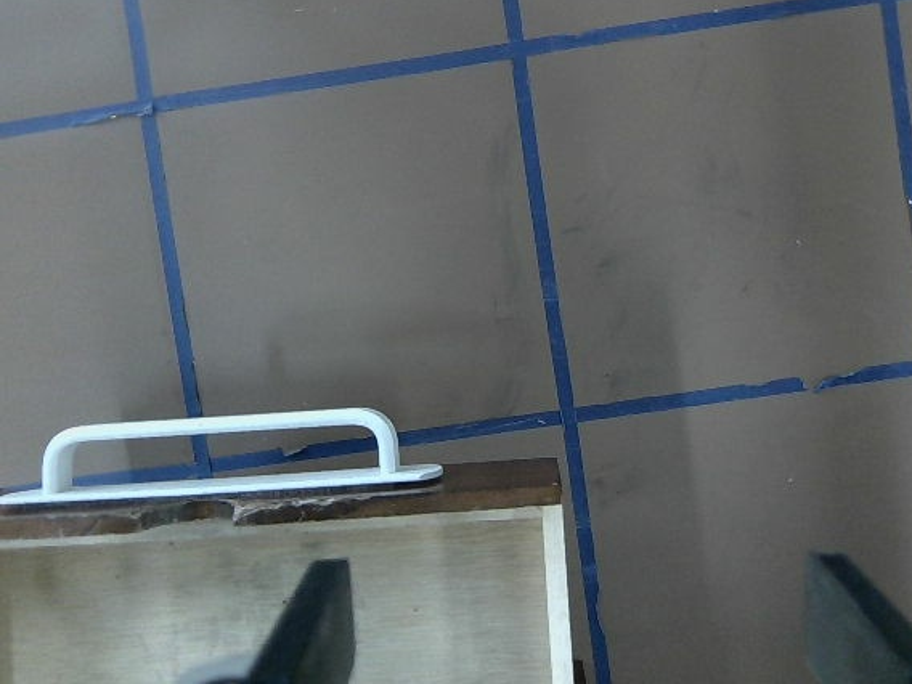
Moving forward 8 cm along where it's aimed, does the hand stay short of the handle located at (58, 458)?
yes

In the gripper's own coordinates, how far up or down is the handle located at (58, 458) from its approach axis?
down: 3.6 cm

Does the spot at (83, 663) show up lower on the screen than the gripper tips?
yes

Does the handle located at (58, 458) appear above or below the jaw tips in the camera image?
above

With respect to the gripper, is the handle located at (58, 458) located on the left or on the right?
left

